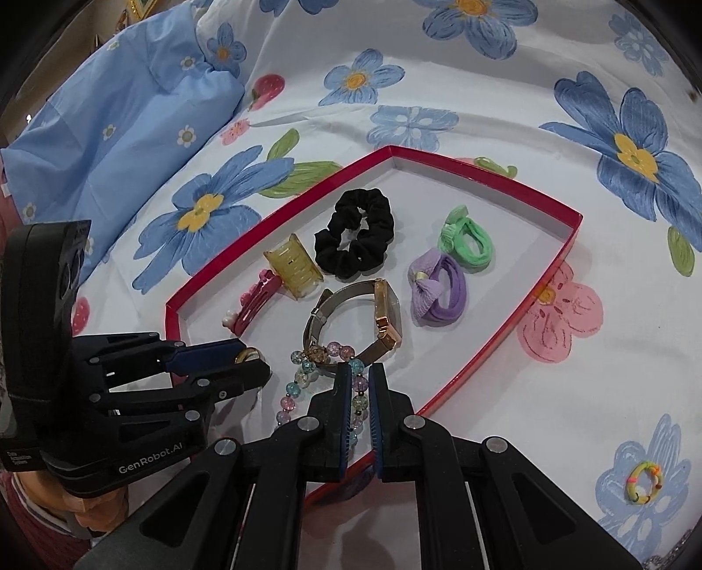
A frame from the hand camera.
From where the picture was taken, the point at <206, 392> is about 11.7 cm away.
From where the picture was taken, the point at <223, 190> is about 33.7 cm away.
From where the picture was taken, the point at <520, 411> is about 11.3 cm away.
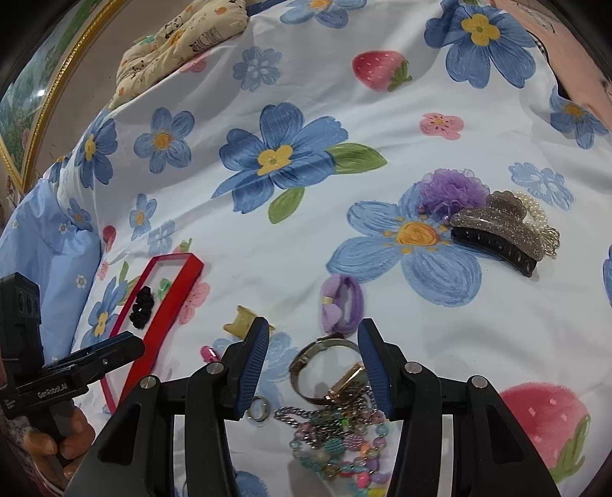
From where the picture was taken, the point at <221, 70> is about 35.6 cm away.
From where the picture was taken, the point at <165, 301> is about 28.2 cm away.
From where the picture was taken, the point at <368, 281> is about 19.9 cm away.
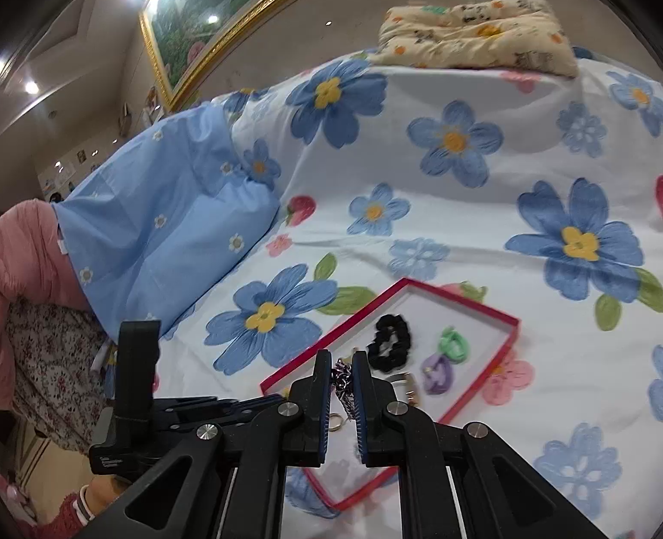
From where the picture was taken, the point at <184, 300> is about 61.4 cm away.
From where the picture was taken, the point at <364, 184> is about 58.6 cm away.
From where the picture was taken, the point at <253, 427> is about 6.4 cm away.
